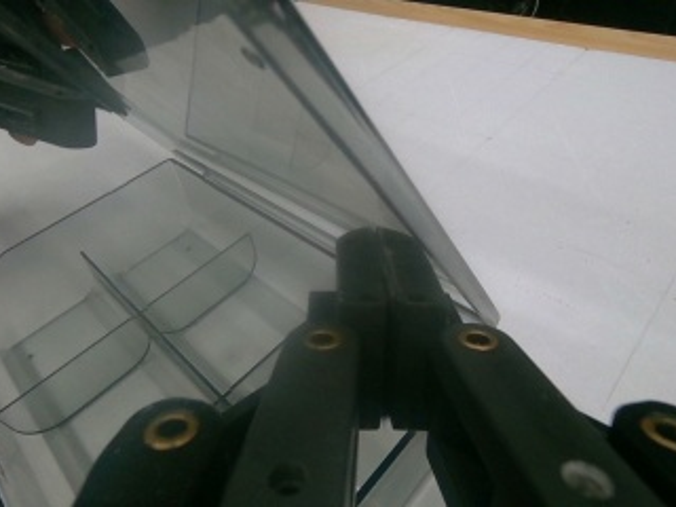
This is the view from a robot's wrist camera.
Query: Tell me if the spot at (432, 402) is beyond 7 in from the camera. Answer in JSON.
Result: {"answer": false}
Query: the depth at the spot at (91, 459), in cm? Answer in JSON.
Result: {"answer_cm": 16.8}
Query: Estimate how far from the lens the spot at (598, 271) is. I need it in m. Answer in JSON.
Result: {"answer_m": 0.203}
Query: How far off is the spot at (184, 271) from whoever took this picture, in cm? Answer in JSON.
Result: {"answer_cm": 23.6}
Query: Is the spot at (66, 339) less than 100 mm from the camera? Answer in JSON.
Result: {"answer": false}
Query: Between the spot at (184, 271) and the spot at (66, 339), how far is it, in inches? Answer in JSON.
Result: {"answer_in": 2.4}
